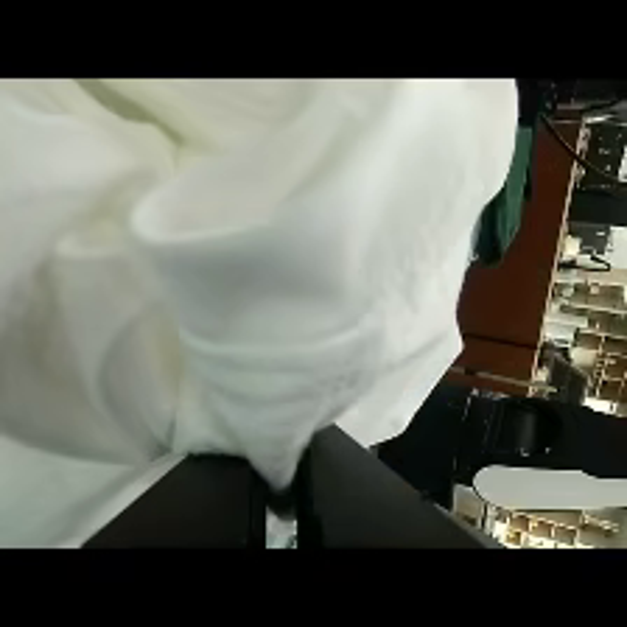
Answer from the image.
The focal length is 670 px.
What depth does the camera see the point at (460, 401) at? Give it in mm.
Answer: 612 mm
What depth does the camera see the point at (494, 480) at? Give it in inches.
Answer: 23.3 in
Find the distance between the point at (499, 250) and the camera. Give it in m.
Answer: 0.929 m
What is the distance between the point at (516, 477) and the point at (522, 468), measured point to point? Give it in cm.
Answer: 0.9 cm
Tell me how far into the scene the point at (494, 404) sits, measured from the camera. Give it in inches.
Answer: 24.1 in
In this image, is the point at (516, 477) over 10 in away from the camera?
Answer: yes
